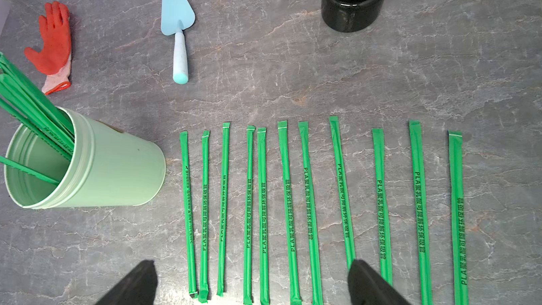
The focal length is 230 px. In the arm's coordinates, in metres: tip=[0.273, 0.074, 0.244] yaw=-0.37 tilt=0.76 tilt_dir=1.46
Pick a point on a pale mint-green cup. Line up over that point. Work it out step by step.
Pale mint-green cup: pixel (115, 170)
Spot straight below the gripper: (290, 233)
Offset right in the picture ≈ -0.216 m
Offset up in the picture ≈ 0.073 m
Picture right, in the arm's axes = (cos(yaw), sin(yaw)) = (cos(-0.37), sin(-0.37)) = (0.932, -0.362)
Picture up, in the arm's axes = (-sin(yaw), cos(yaw)) = (0.362, 0.932)
Move = offset right × picture right + offset up × picture up = -0.216 × (0.932, -0.362) + 0.073 × (0.362, 0.932) = (-0.175, 0.146) m
New position = tip + move = (0.273, 0.074) + (-0.175, 0.146) = (0.098, 0.220) m
Length of the move = √((-0.175)² + 0.146²) = 0.228 m
Lined up already (within 0.02 m)? 0.228 ≥ 0.02, so no
